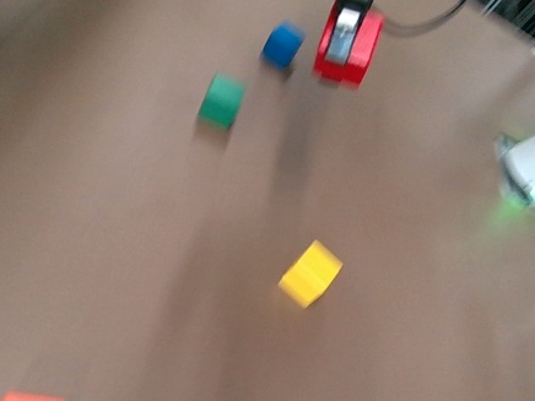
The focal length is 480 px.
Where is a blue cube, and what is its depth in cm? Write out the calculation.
Location: (282, 43)
Endpoints: (271, 67), (292, 24)
Apparent size = √((292 − 271)² + (67 − 24)²) = 48 px
Real size ≈ 7.9 cm
Distance = focal length × real size / apparent size = 480 × 7.9 / 48 = 79.0 cm
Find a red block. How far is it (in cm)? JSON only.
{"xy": [363, 45], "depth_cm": 50.1}
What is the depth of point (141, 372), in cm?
50.3
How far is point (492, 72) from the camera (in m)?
1.251
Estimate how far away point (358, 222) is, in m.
0.749
